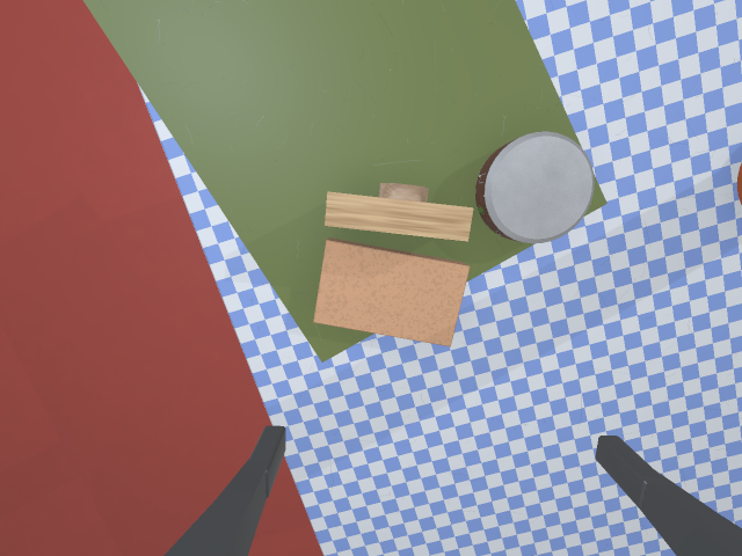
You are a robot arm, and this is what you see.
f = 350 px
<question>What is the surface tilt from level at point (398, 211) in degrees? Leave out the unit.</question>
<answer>0</answer>
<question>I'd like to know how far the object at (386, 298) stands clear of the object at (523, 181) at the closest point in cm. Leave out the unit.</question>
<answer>3.6</answer>
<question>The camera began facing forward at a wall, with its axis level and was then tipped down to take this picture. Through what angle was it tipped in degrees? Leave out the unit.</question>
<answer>79</answer>
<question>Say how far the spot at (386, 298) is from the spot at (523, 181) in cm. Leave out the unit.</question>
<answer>14.1</answer>
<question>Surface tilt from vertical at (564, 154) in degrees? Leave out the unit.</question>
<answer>90</answer>
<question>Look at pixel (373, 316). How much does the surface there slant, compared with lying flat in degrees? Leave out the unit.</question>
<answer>0</answer>
